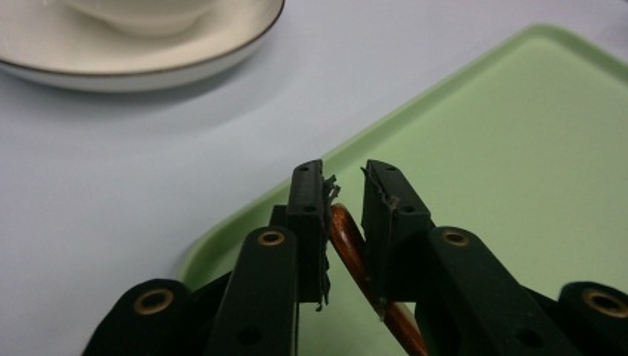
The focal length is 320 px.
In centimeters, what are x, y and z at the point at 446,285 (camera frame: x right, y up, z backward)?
(2.5, -2.0, -6.1)

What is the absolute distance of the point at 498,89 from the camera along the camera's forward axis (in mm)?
243

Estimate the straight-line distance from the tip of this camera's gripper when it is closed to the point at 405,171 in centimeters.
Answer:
7.9

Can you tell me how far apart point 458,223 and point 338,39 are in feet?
0.528

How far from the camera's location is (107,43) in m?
0.186

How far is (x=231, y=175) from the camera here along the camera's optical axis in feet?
0.530

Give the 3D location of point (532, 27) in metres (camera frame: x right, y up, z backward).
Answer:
(0.198, 0.137, -0.289)

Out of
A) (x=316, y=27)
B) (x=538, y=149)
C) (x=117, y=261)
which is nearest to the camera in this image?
(x=117, y=261)

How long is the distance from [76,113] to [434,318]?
0.618 feet

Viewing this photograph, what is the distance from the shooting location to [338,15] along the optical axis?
0.865 ft

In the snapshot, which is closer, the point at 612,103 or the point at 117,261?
the point at 117,261

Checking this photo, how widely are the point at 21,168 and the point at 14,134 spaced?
0.072ft

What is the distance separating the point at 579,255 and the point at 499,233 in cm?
4.7

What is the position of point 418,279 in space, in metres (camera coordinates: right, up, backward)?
(0.025, -0.025, -0.078)

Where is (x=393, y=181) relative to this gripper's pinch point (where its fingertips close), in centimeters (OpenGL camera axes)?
(1.3, 0.7, 2.3)

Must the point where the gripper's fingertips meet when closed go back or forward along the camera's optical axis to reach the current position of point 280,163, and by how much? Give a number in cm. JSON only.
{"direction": "forward", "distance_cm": 5.7}

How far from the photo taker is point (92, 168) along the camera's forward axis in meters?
0.150

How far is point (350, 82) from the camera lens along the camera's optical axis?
0.719 feet

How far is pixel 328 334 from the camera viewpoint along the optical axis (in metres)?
0.126

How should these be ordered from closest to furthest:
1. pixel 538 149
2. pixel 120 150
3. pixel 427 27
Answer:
1. pixel 120 150
2. pixel 538 149
3. pixel 427 27

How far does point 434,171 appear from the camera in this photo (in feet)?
0.605

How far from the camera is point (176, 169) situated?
15.7 cm

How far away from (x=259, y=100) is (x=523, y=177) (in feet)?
0.553

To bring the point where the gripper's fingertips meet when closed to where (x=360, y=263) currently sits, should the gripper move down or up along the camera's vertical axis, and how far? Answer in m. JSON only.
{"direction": "down", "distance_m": 0.017}

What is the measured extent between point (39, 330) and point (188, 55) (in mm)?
150

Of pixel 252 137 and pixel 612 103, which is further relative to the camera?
pixel 612 103

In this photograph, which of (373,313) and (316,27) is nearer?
(373,313)
